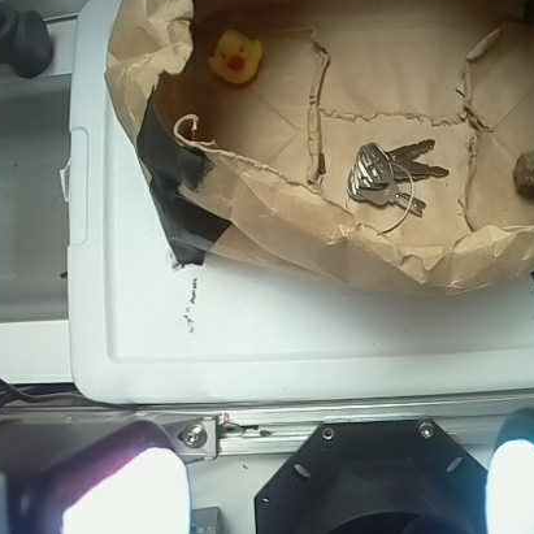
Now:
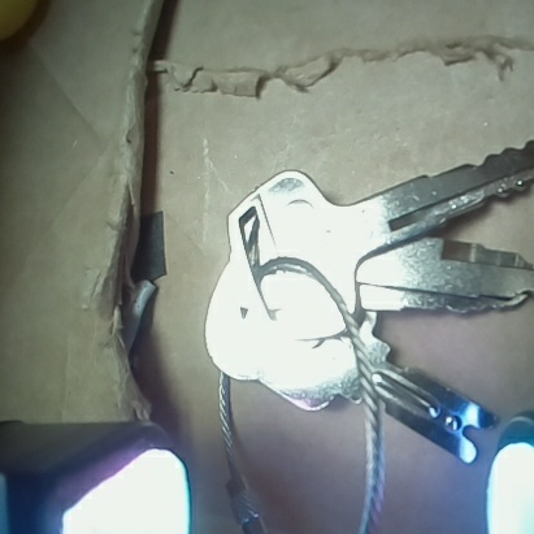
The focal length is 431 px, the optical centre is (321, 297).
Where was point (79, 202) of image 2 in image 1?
[290, 148]
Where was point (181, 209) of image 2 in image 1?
[330, 153]
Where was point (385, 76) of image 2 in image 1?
[391, 120]
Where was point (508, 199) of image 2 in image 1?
[423, 152]
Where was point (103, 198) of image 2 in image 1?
[301, 147]
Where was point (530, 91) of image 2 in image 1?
[427, 127]
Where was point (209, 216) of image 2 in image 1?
[341, 155]
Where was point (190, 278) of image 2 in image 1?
[335, 173]
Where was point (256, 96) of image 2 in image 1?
[353, 121]
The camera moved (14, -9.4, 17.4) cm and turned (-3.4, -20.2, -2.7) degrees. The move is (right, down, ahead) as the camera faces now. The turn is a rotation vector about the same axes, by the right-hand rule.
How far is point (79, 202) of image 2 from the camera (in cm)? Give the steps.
Match in image 1: (290, 148)
Lens distortion: too large to triangulate
Depth ≈ 9.8 cm
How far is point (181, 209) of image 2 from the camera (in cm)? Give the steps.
Match in image 1: (330, 153)
Lens distortion: small
Corrected for the turn = (330, 153) rotated by (3.4, 20.2, 2.7) degrees = (500, 116)
Shift in x = 500 - 181 = 319 px
Pixels from centre = 500 - 321 = 179 px
Depth = (focal length * move right - pixels from centre * move ahead) / shift = (431 * 14 - 179 * 17.4) / 319 = (6034 - 3114.6) / 319 = 2919.4 / 319 = 9.2 cm
